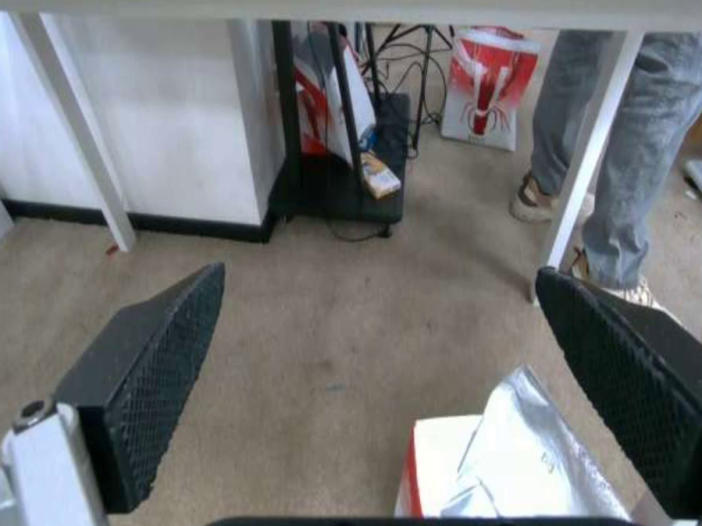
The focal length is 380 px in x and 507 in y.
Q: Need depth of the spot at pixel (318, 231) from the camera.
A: 1.235 meters
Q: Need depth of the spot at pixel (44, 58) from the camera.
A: 0.869 meters
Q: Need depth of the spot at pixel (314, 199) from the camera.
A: 1.213 meters
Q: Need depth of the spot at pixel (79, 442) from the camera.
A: 0.063 meters
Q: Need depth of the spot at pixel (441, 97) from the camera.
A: 1.763 meters
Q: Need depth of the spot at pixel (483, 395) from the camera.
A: 0.876 meters
